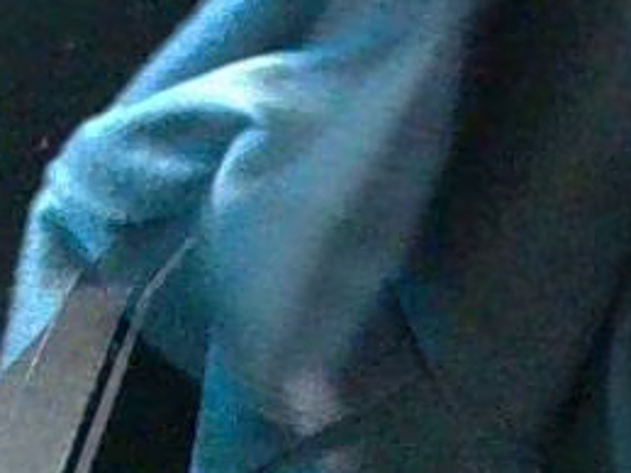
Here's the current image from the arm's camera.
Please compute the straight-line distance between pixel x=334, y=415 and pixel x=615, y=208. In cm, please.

3.2 cm.

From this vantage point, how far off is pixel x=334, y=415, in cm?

9.4 cm.

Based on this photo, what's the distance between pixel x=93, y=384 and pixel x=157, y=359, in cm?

0.6 cm.

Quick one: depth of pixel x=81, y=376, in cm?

8.2 cm.

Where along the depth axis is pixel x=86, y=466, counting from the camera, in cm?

7.6 cm.

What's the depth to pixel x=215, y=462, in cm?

9.5 cm.

